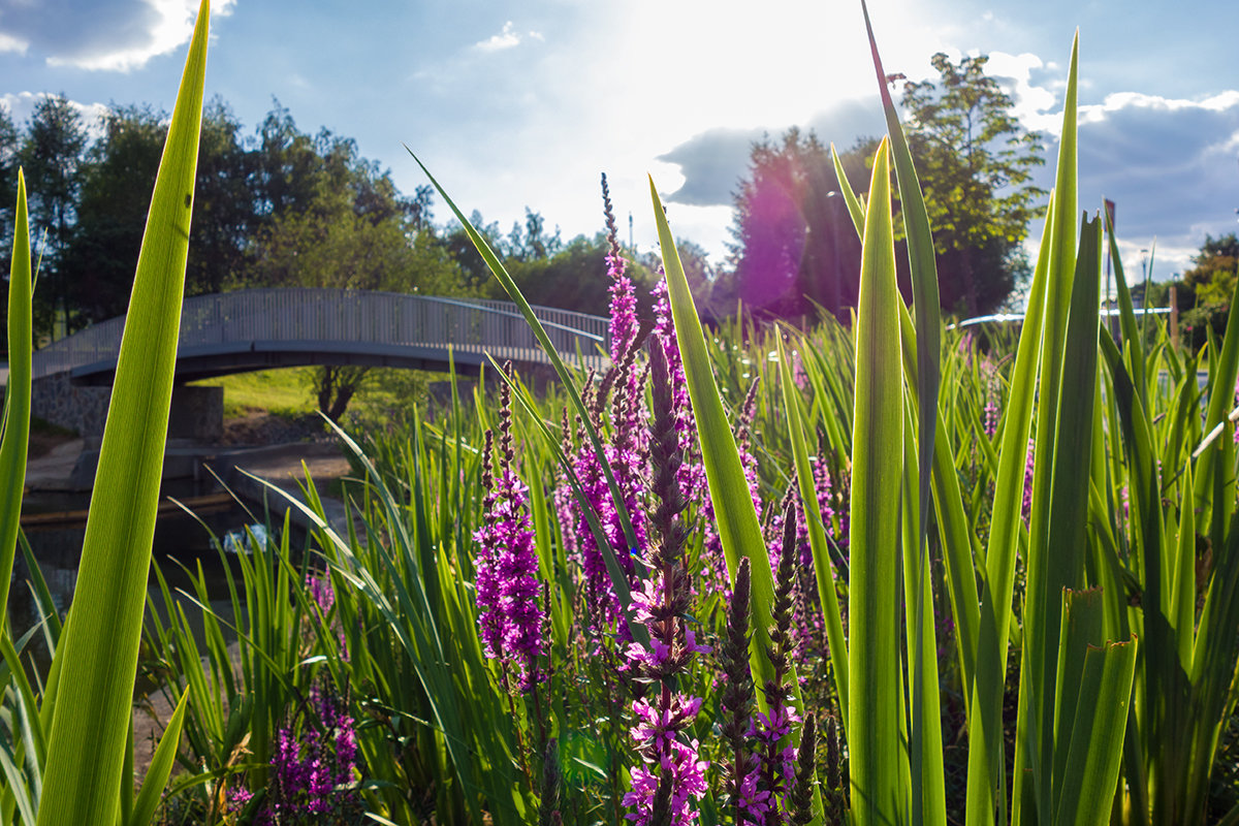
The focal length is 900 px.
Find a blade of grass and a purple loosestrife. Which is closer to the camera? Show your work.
Blade of grass: pixel (724, 461), depth ≈ 64.4 cm
Purple loosestrife: pixel (508, 565), depth ≈ 71.8 cm
Comparison: 64.4 < 71.8
Answer: blade of grass
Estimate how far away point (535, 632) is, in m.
0.717
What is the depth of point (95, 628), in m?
0.606
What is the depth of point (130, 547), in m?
0.607
